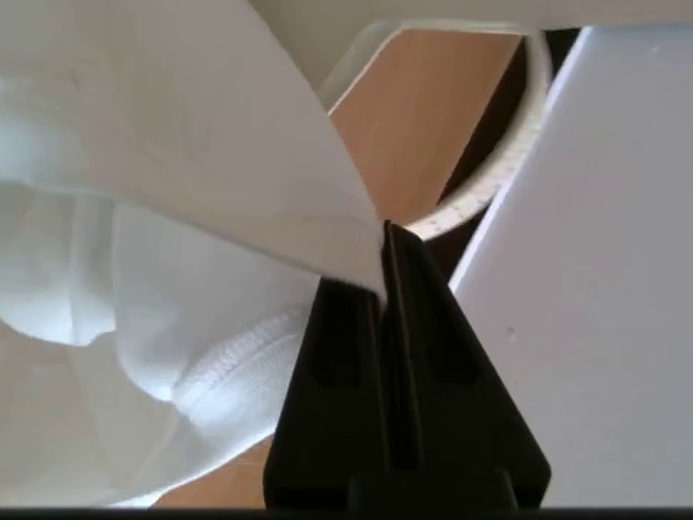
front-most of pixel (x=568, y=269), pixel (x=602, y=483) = pixel (x=602, y=483)
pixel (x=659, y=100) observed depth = 22.6 inches
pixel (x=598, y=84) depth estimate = 25.4 inches
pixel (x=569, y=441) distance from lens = 19.9 inches
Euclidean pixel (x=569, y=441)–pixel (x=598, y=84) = 18.4 inches
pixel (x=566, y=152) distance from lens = 25.5 inches
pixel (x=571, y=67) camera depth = 27.3 inches
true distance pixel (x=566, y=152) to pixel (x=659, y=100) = 4.6 inches
